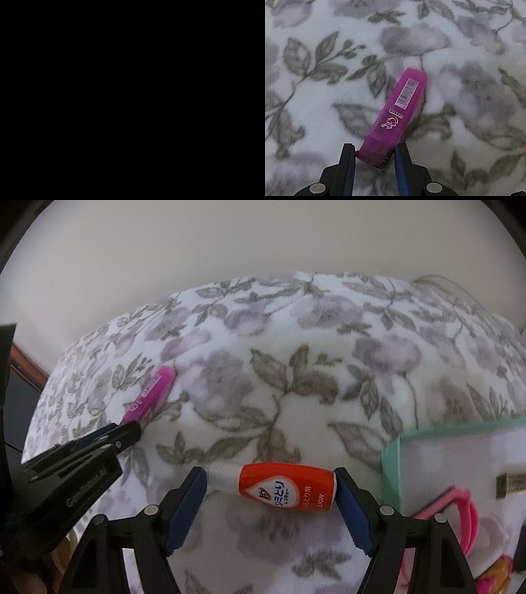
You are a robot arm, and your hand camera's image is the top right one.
The physical width of the flat magenta plastic lighter at x=396, y=116 comes out to 2.1 cm.
